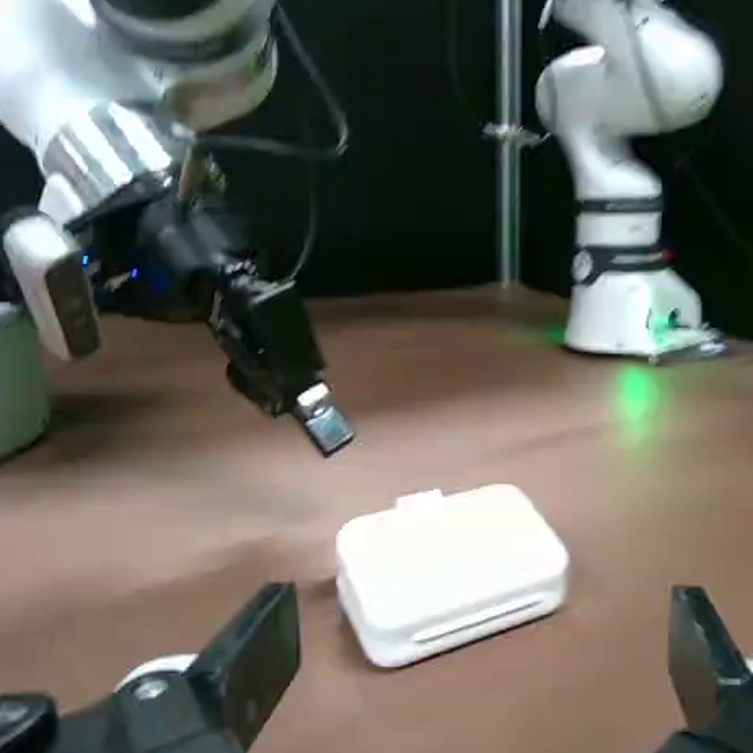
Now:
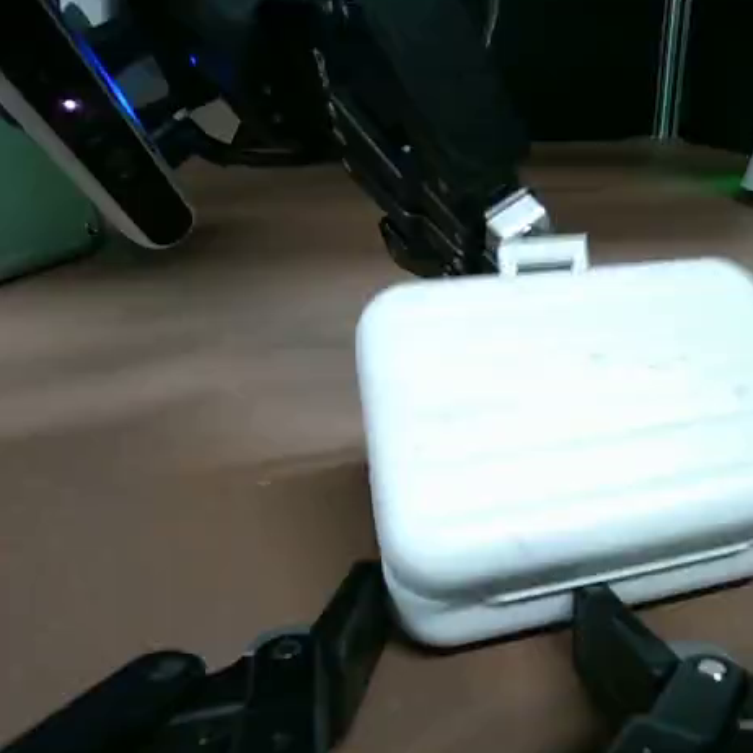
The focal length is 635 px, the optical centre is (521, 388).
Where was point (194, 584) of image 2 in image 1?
hidden
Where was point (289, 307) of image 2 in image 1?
[235, 475]
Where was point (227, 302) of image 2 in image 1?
[183, 475]
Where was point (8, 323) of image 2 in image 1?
[8, 509]
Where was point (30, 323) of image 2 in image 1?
[26, 508]
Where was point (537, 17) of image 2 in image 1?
[394, 195]
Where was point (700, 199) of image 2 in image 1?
[534, 351]
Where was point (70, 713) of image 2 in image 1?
on the gripper
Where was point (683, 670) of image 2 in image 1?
on the gripper
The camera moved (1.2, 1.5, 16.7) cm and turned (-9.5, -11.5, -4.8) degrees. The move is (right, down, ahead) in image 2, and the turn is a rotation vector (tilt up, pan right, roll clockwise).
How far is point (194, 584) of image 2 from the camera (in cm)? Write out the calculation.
In image 1: hidden, so can't triangulate
Depth ≈ 17.0 cm
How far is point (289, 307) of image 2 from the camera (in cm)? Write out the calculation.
In image 1: (235, 475)
Lens distortion: small
Corrected for the turn = (235, 475) rotated by (9.5, 11.5, 4.8) degrees = (377, 349)
Disparity in x = 377 - 289 = 88 px
Pixels from centre = 377 - 521 = -144 px
Depth = (focal length · move right - pixels from centre · move ahead) / disparity = (635 · 1.2 - (-144) · 16.7) / 88 = (762 - (-2404.8)) / 88 = 3166.8 / 88 = 36.0 cm
